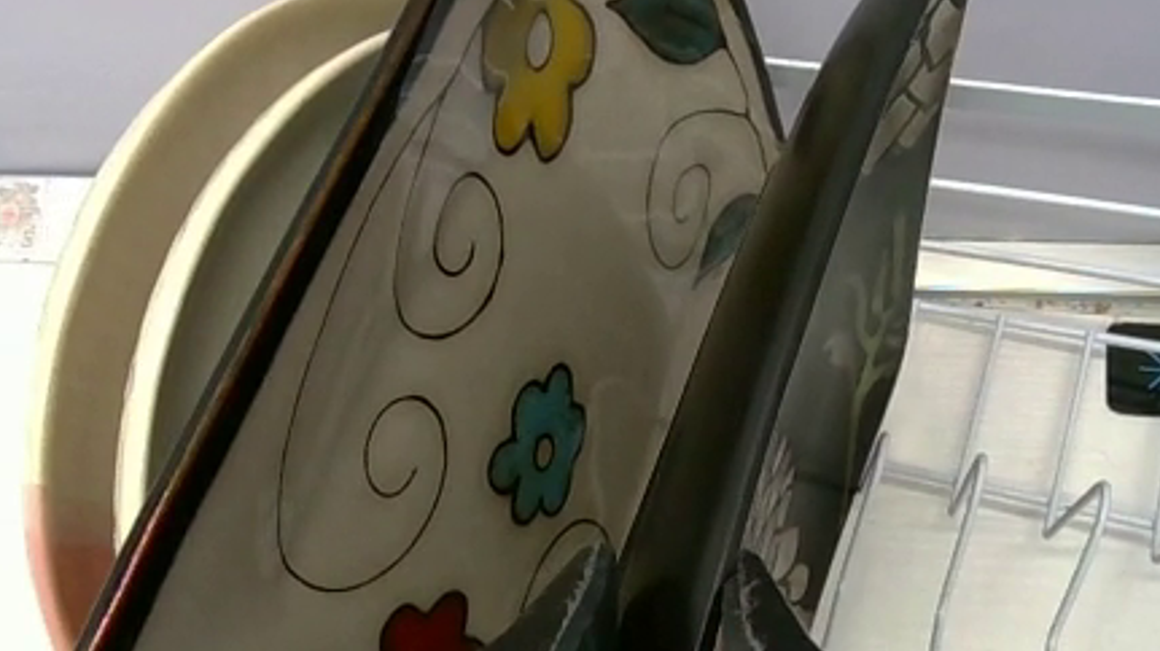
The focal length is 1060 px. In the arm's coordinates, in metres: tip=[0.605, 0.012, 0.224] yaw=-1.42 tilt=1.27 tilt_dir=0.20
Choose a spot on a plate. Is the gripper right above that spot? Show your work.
Plate: pixel (149, 184)
Where the gripper would land: (669, 574)
Offset right in the picture ~ -0.093 m
Offset up in the picture ~ 0.072 m
Picture right, in the arm's axes = (cos(yaw), sin(yaw)) = (cos(-1.42), sin(-1.42)) = (0.150, -0.989)
Picture up, in the arm's axes = (-sin(yaw), cos(yaw)) = (0.989, 0.150)
Move = offset right * picture right + offset up * picture up = -0.093 * (0.150, -0.989) + 0.072 * (0.989, 0.150) = (0.057, 0.103) m
Goal = tip + move = (0.605, 0.012) + (0.057, 0.103) = (0.662, 0.115) m
Distance to move = sqrt(0.057**2 + 0.103**2) = 0.118 m
Lined up (within 0.02 m)? 0.118 >= 0.02, so no
